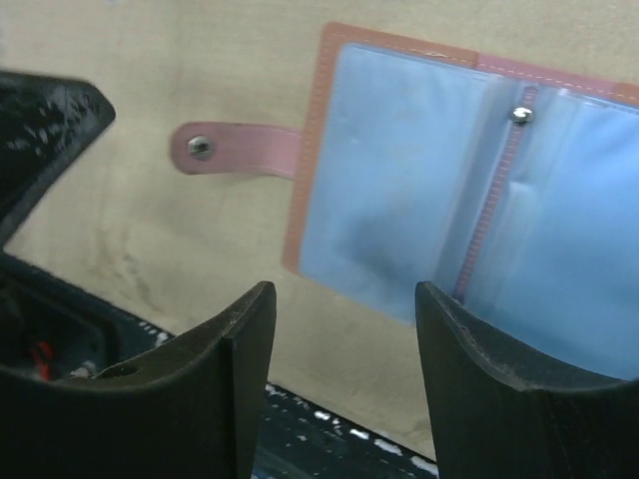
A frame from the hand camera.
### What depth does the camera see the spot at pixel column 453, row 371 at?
Roughly 0.094 meters.

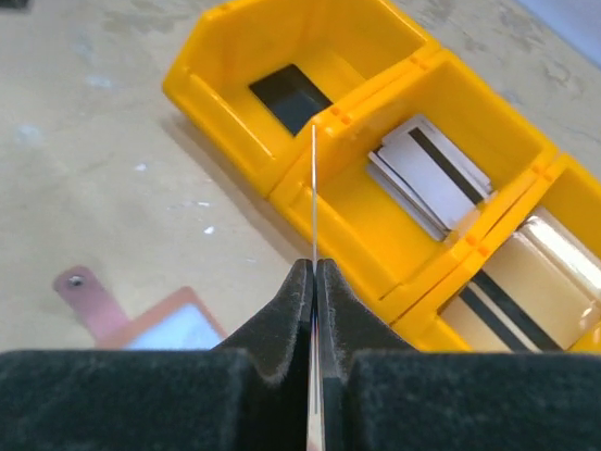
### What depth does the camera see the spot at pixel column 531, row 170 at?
Roughly 0.326 meters.

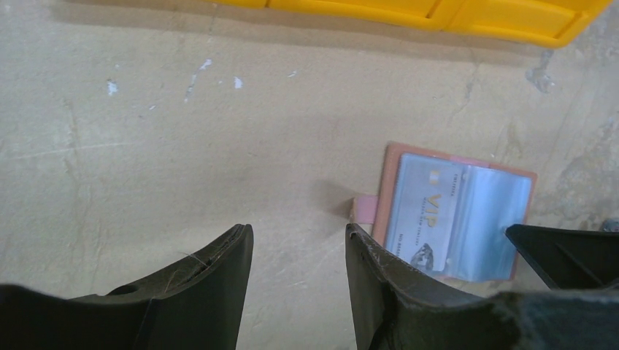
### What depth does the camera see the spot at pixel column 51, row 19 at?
Roughly 0.166 meters.

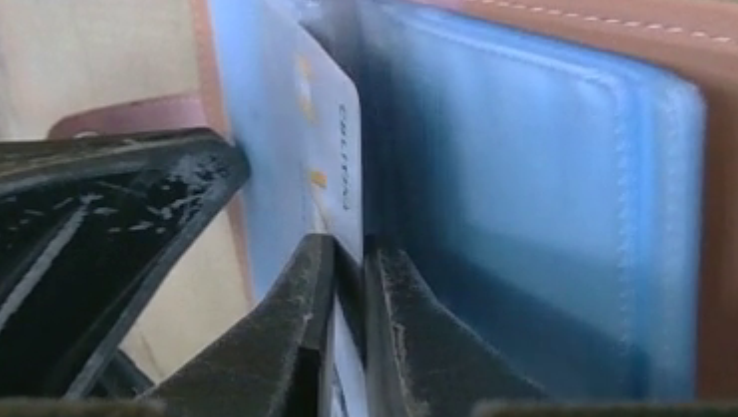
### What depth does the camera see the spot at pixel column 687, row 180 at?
Roughly 0.096 meters.

